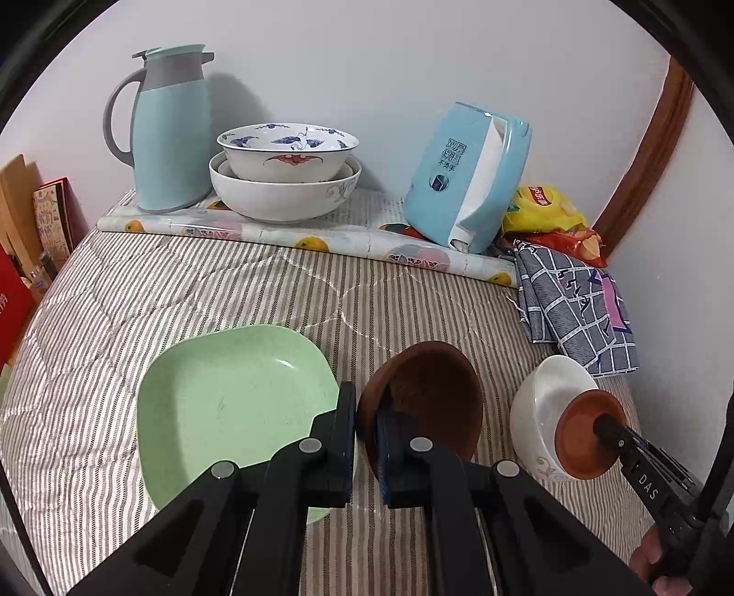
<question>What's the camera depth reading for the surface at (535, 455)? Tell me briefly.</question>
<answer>Somewhere near 17.1 cm.</answer>
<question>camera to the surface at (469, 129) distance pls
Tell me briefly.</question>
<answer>It's roughly 26.6 cm from the lens.</answer>
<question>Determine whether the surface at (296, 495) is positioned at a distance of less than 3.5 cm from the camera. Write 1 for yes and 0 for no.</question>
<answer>0</answer>
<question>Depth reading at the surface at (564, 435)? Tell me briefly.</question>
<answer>I'd estimate 15.7 cm.</answer>
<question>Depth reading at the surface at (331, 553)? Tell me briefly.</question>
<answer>That's 14.4 cm.</answer>
